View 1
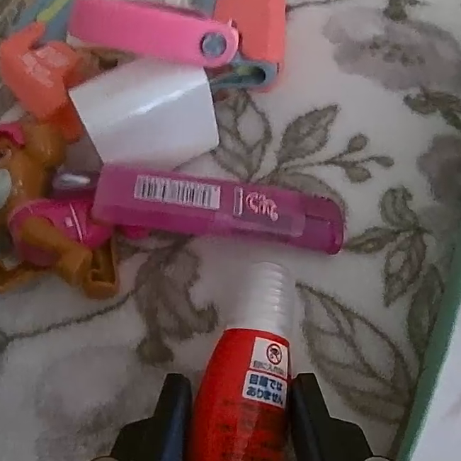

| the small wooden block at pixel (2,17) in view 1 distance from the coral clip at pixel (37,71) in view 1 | 78 millimeters. |
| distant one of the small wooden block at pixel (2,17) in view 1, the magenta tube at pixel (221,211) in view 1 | The small wooden block. |
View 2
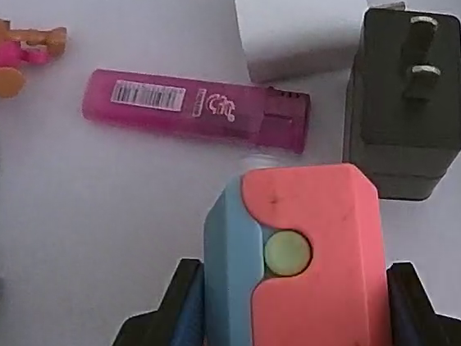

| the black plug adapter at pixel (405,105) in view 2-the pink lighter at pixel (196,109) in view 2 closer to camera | The black plug adapter. |
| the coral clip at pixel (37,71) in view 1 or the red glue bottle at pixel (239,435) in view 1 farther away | The coral clip. |
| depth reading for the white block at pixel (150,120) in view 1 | 129 millimeters. |
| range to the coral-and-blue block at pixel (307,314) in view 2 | 102 millimeters. |
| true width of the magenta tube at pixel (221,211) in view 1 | 18 millimeters. |
